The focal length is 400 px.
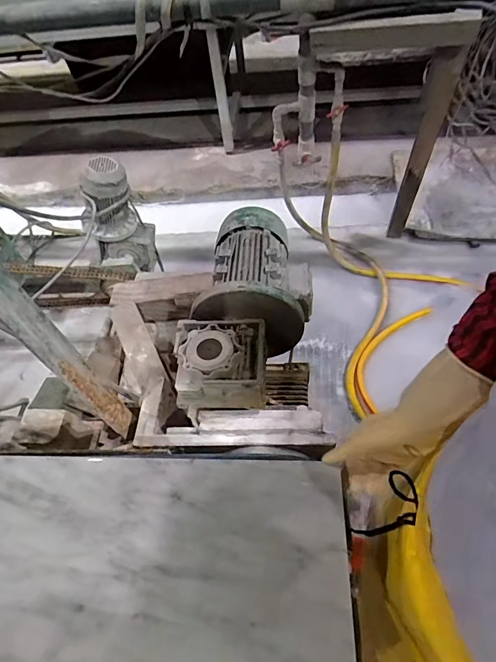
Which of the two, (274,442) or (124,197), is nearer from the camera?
(274,442)

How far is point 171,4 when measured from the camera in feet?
3.40

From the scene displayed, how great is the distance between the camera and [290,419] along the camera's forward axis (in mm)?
642

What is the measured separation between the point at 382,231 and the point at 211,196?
40.18 inches

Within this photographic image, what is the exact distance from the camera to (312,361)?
1.57 meters

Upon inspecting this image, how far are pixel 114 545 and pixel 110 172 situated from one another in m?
1.12

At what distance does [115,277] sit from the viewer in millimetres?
1439

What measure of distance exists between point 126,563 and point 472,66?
1.66 m

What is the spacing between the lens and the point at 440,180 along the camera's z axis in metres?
2.05

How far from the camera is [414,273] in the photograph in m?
1.80

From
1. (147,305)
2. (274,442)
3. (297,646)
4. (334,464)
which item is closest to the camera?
(297,646)

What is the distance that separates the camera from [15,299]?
43.3 centimetres

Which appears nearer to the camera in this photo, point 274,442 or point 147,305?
point 274,442

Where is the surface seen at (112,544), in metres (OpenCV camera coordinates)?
(-0.183, 0.287, 0.539)

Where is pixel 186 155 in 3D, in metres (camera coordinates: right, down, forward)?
(-0.410, -1.163, 2.635)

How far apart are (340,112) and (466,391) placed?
1217 millimetres

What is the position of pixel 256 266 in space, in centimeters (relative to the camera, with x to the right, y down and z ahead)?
(1.4, -11.0, 67.8)

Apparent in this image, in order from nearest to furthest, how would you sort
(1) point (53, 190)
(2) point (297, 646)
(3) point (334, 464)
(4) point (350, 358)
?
1. (2) point (297, 646)
2. (3) point (334, 464)
3. (4) point (350, 358)
4. (1) point (53, 190)

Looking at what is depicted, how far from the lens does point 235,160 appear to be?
2.63 m

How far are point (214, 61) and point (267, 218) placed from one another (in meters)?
1.72

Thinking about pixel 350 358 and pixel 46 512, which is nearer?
pixel 46 512

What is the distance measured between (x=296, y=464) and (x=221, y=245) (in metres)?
0.42

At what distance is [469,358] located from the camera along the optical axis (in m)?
0.43
